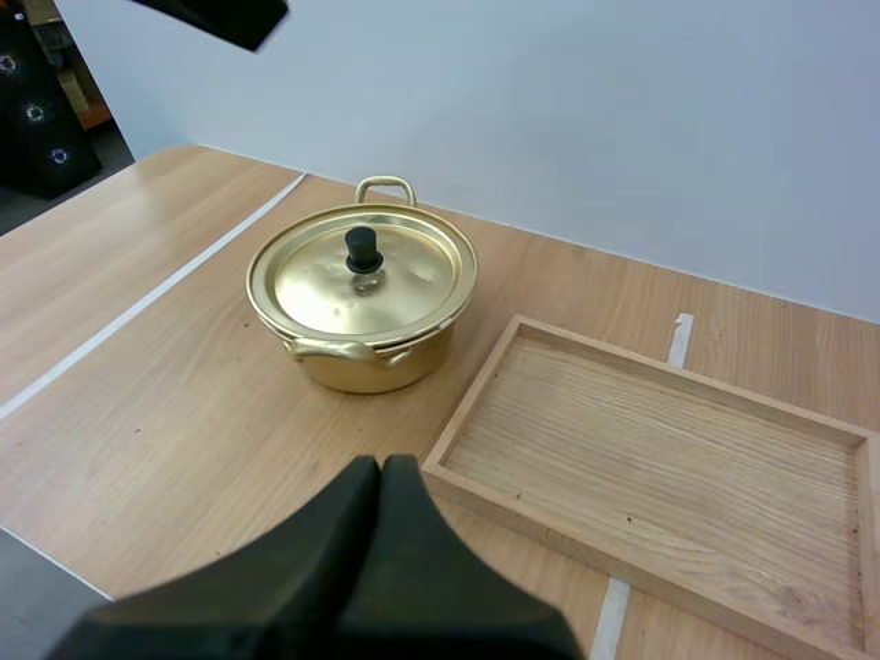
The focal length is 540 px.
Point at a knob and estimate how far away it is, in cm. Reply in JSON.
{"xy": [365, 249], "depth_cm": 37.9}
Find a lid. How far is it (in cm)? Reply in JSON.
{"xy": [393, 283], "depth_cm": 38.6}
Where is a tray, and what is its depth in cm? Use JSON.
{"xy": [660, 466], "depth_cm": 35.2}
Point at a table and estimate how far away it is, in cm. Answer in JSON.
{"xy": [165, 400], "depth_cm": 40.4}
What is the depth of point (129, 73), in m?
0.672
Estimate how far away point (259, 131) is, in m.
0.637
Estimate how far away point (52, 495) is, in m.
0.349
